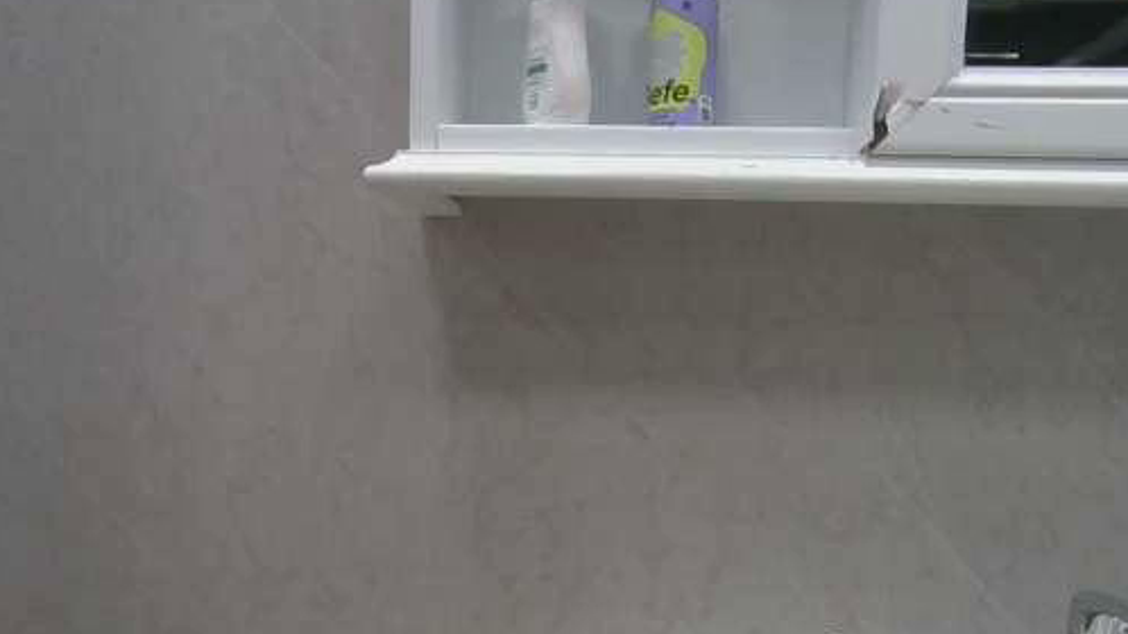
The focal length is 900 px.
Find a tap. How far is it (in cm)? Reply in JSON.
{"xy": [1111, 630], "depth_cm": 52.8}
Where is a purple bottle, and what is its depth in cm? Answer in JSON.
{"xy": [685, 10], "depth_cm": 54.4}
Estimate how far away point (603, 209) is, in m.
0.62
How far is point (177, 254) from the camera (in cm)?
65.7
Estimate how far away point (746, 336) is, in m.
0.62
